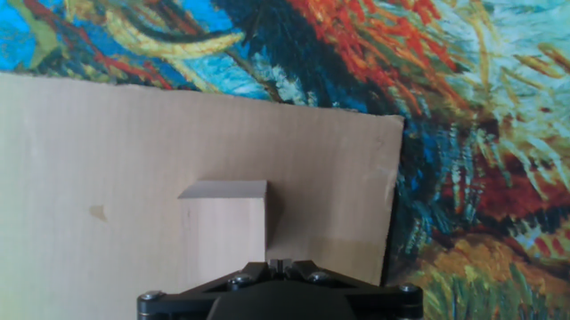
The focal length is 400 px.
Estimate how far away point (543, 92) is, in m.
0.326
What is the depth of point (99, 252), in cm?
33.3
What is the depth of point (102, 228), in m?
0.330
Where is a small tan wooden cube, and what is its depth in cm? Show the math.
Pixel: (225, 221)
Endpoints: (182, 234), (264, 234)
Size in pixels = 264 - 182 = 82 px
Physical size ~ 5.6 cm
Depth = focal length * physical size / size in pixels = 400 * 5.6 / 82 = 27.3 cm
